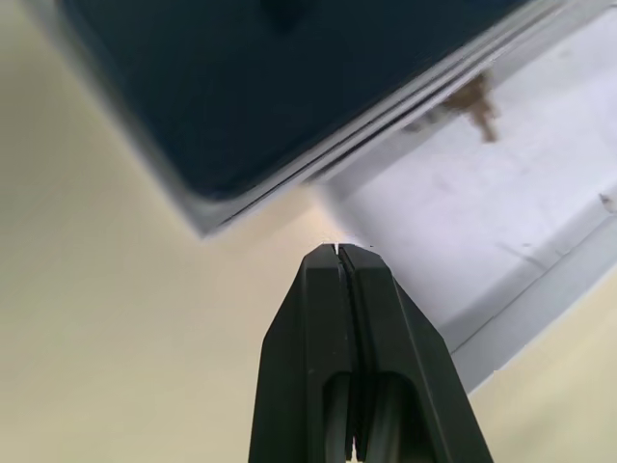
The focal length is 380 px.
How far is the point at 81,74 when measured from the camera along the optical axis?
12.3cm

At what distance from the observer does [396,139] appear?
0.149 metres

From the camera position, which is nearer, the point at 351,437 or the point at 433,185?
the point at 351,437

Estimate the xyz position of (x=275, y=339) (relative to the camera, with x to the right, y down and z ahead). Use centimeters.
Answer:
(-0.5, 1.9, 6.8)

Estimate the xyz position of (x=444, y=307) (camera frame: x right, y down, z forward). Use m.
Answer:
(0.060, 0.032, 0.161)

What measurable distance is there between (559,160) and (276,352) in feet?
0.560

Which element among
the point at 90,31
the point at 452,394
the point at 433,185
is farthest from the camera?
the point at 433,185

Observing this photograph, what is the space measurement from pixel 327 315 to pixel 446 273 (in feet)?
0.361

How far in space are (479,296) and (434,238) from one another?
3.3cm

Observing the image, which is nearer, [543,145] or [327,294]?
[327,294]

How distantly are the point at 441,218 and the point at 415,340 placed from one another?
0.343 ft

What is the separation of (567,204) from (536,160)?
0.086 feet

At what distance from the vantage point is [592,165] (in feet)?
0.581

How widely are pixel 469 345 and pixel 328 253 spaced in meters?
0.109

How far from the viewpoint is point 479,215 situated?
6.43 inches

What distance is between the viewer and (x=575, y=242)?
17.3 cm

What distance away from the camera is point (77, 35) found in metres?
0.115

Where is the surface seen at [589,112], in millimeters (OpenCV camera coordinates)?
(133, -55, 176)

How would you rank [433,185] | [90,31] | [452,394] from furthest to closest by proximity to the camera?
[433,185]
[90,31]
[452,394]

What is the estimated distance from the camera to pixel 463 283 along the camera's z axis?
163 millimetres

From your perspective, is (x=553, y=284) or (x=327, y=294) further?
(x=553, y=284)

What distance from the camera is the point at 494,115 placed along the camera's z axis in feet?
0.530

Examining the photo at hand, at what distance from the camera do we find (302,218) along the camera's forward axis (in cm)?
14.0
